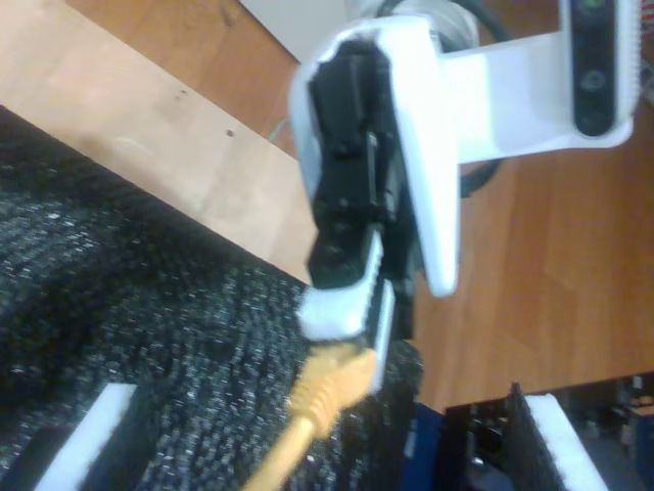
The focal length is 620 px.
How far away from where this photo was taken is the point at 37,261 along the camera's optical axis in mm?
427

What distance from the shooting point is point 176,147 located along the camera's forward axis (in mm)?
639

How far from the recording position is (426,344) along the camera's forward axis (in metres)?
1.709

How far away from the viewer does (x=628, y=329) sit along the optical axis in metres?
2.333

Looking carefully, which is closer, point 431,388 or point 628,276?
point 431,388

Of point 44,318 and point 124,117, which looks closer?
point 44,318

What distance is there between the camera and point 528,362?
76.36 inches

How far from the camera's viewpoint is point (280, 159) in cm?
71.4

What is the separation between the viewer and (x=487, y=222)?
6.653 feet

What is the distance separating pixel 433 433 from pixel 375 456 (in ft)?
0.432

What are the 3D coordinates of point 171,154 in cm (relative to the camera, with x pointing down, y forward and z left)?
(-8.9, 63.3, 16.6)

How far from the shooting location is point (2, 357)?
1.316ft

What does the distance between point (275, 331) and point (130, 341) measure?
4.82 inches

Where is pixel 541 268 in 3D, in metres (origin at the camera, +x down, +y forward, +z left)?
(0.086, 2.118, -0.700)

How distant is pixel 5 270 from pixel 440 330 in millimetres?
1456

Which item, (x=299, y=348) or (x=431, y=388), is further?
(x=431, y=388)

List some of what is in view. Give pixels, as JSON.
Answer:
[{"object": "cable", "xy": [325, 393]}]

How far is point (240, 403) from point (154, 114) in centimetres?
31.6
